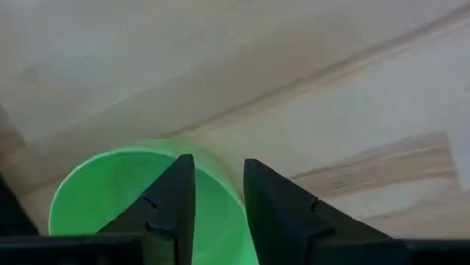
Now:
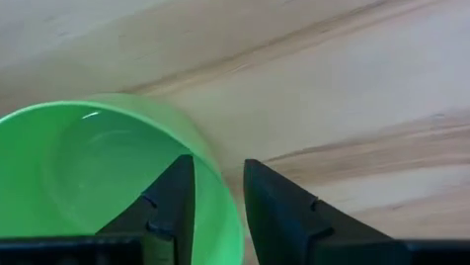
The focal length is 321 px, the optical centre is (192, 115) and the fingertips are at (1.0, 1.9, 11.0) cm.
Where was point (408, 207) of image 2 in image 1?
[395, 216]
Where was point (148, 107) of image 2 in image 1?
[180, 147]
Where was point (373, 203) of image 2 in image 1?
[367, 213]
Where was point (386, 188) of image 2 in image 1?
[375, 200]
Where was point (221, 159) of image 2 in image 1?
[240, 184]
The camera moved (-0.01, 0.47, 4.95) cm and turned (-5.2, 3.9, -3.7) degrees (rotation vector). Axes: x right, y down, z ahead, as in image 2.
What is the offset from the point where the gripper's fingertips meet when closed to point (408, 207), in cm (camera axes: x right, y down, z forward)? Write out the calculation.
In image 1: (395, 216)
Lens distortion: small
With the camera's turn undone = (395, 216) rotated by (5.2, -3.9, 3.7) degrees = (356, 193)
Disparity in x = 356 - 408 = -52 px
Pixels from centre = 356 - 192 = 164 px
Depth = (focal length · move right - pixels from centre · move ahead) / disparity = (321 · (-0.01) - 164 · 4.95) / (-52) = (-3.21 - 811.8) / (-52) = -815.01 / (-52) = 15.7 cm
Right of the camera = (x - centre x) · depth / focal length = (408 - 192) · 15.7 / 321 = 10.6 cm
Down from the camera = (y - centre y) · depth / focal length = (207 - 115) · 15.7 / 321 = 4.5 cm
Offset = (right, down, depth) - fingertips = (10.6, 4.5, 15.7) - (1.0, 1.9, 11.0) = (9.6, 2.6, 4.7) cm
Between the fingers? no
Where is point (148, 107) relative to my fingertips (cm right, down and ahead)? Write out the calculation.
In image 1: (180, 147)
Lens distortion: small
With the camera's turn undone = (180, 147) rotated by (5.2, -3.9, 3.7) degrees = (157, 116)
Disparity in x = 157 - 148 = 9 px, too small to triangulate
Depth by eye ≈ 14.3 cm
Right of the camera = (x - centre x) · depth / focal length = (148 - 192) · 14.3 / 321 = -2.0 cm
Down from the camera = (y - centre y) · depth / focal length = (107 - 115) · 14.3 / 321 = -0.4 cm
Offset = (right, down, depth) - fingertips = (-2.0, -0.4, 14.3) - (1.0, 1.9, 11.0) = (-3.0, -2.3, 3.3) cm
Between the fingers? no
